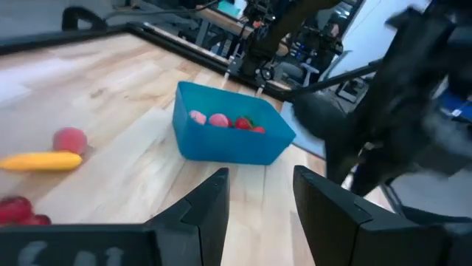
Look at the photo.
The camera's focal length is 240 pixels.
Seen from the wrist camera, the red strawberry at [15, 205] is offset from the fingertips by nineteen centimetres left.
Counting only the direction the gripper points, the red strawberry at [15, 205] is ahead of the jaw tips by six centimetres.
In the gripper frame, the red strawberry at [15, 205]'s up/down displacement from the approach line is six centimetres down.
